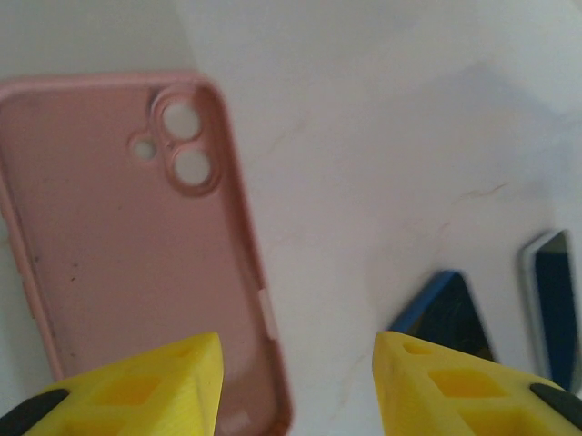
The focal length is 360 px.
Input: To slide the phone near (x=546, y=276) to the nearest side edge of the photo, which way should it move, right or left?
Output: right
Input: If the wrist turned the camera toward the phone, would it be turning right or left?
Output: right
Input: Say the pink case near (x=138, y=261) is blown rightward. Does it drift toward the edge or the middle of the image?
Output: the middle
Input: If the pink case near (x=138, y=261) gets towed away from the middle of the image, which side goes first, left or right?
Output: left
